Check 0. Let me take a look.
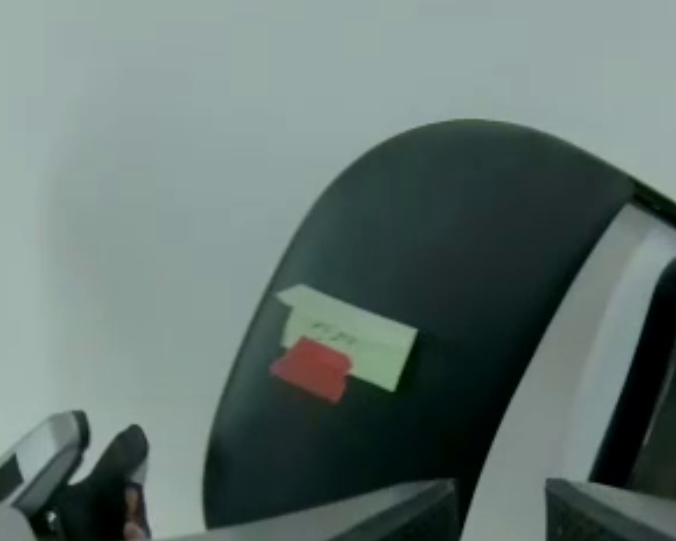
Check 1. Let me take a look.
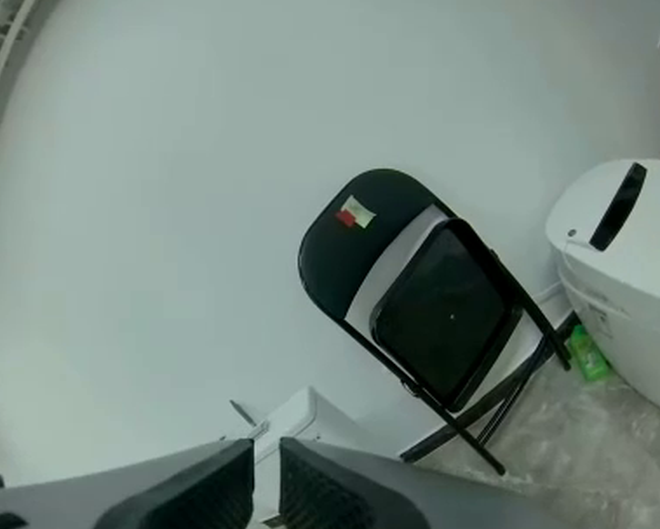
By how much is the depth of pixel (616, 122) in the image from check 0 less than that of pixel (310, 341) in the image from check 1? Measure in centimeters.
63.4 centimetres

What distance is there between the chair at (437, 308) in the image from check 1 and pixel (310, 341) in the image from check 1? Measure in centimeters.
41.0 centimetres

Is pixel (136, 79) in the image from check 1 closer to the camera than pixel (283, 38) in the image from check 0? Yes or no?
no

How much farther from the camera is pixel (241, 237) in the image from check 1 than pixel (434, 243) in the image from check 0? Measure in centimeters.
57.7 centimetres

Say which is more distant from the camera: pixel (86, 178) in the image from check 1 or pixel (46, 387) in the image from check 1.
pixel (46, 387) in the image from check 1

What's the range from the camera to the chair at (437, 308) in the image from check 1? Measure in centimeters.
72.6 centimetres

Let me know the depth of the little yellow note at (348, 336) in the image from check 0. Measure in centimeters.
21.9 centimetres

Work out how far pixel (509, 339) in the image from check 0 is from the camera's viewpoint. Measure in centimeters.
19.2 centimetres

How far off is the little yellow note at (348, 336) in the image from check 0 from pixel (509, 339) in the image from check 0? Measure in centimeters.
9.9 centimetres

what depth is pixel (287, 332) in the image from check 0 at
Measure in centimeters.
23.1 centimetres

